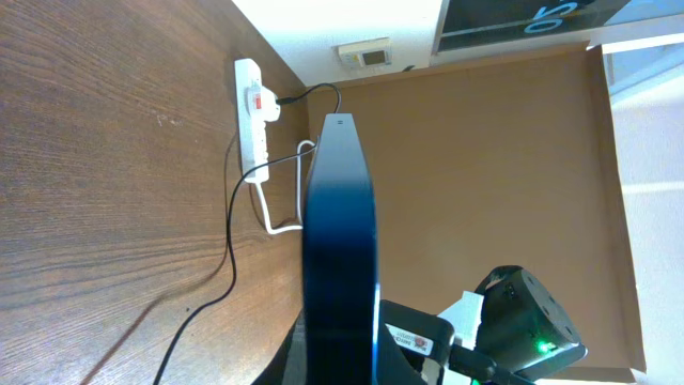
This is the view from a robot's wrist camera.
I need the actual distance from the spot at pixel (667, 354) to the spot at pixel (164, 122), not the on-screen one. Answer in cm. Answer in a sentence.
A string stretched from the spot at pixel (667, 354) to the spot at pixel (164, 122) would measure 294.0 centimeters.
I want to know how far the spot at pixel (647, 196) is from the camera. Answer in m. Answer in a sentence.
Along the camera's viewing axis, the spot at pixel (647, 196) is 2.134 meters out.
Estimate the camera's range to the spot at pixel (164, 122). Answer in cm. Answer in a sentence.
Relative to the camera, the spot at pixel (164, 122) sits at a depth of 38.8 centimeters.
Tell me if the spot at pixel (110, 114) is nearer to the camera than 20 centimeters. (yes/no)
no
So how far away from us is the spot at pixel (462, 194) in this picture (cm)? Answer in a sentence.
Seen from the camera, the spot at pixel (462, 194) lies at a depth of 91.4 centimeters.
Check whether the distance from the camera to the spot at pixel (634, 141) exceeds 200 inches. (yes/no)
no
